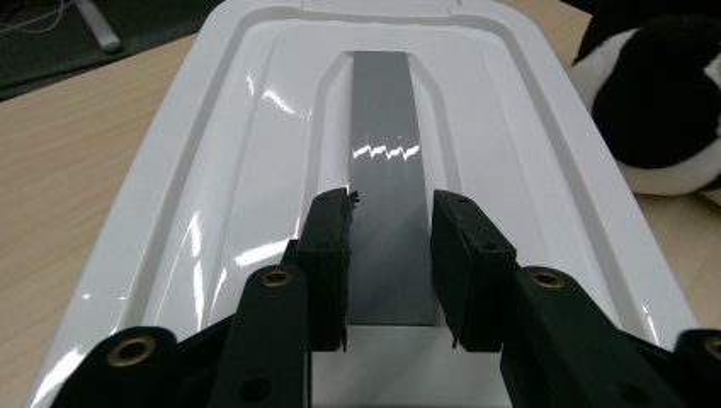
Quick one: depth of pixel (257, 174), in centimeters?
roughly 17.6 cm
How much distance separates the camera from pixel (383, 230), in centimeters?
roughly 13.1 cm
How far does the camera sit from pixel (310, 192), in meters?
roughly 0.170 m
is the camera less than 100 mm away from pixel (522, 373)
yes
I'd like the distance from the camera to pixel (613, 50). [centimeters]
roughly 27.0 cm
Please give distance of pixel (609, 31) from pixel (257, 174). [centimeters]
roughly 30.1 cm
